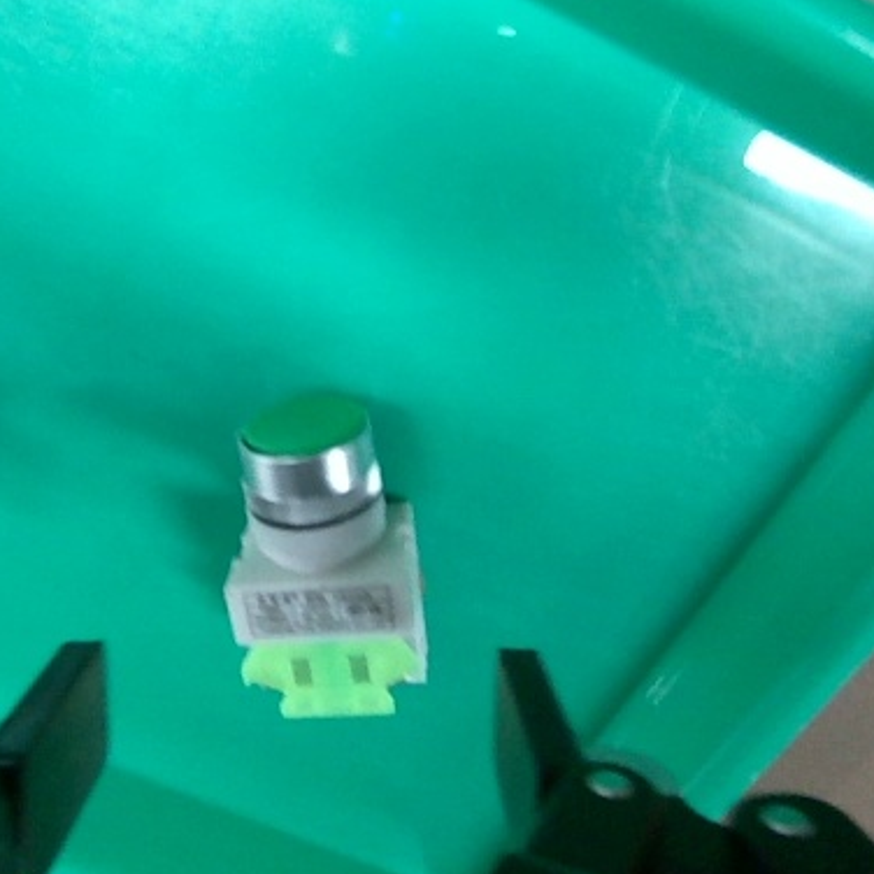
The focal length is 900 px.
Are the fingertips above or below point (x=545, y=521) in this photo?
Below
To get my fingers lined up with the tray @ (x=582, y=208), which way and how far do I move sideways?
Right by 2.1 in
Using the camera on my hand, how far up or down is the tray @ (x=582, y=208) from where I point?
Up by 3.7 in
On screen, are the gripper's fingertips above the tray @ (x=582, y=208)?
No
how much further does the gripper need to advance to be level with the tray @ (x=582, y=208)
Roughly 0.7 in
